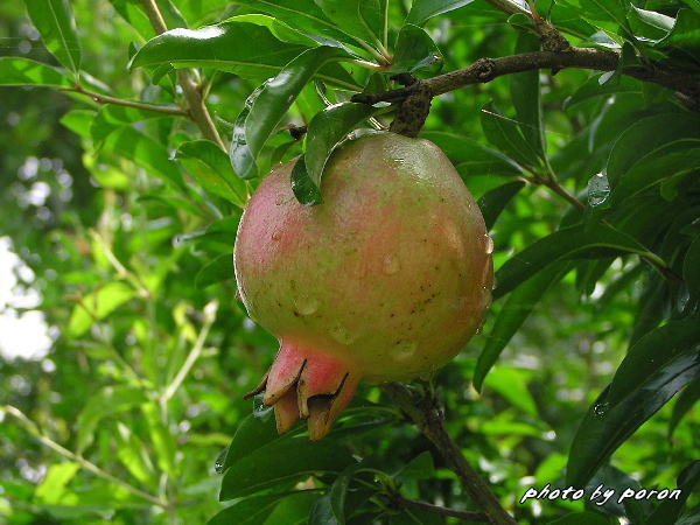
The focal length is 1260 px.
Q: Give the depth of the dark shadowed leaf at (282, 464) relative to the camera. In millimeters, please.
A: Approximately 450 millimeters.
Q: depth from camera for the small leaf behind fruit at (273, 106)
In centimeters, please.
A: Approximately 33.7 centimeters.
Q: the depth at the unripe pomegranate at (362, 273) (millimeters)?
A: Approximately 329 millimeters.
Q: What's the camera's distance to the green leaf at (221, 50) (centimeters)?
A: Approximately 36.6 centimeters.
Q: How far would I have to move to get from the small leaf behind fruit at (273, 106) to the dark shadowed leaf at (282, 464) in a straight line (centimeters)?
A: Approximately 16.1 centimeters.
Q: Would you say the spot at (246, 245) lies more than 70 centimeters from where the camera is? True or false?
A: False.
